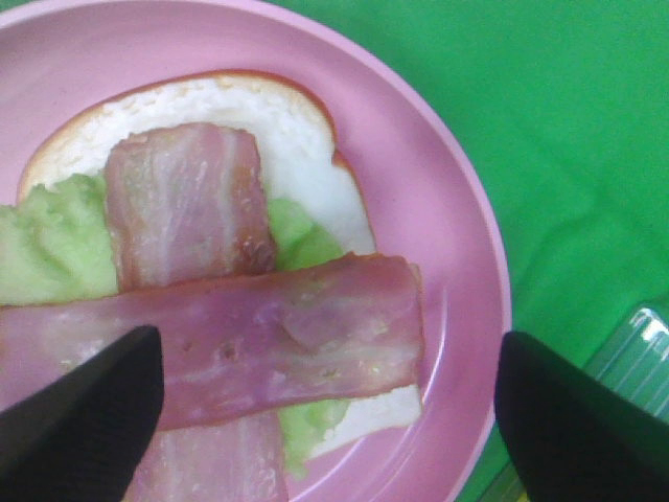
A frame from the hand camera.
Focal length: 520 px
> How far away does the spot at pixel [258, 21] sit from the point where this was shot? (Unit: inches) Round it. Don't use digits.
Six inches
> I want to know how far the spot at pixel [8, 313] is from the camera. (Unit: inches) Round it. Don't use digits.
Six inches
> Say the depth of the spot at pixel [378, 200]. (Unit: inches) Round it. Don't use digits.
Seven inches
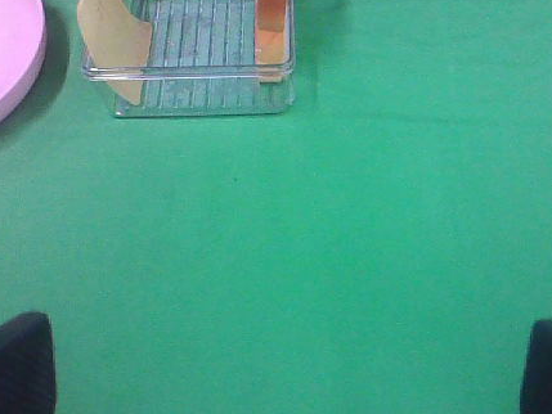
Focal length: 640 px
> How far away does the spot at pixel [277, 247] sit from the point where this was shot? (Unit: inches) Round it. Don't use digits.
Fifteen inches
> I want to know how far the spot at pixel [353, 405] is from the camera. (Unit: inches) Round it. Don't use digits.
Thirteen inches
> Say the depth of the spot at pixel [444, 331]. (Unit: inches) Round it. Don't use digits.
Thirteen inches
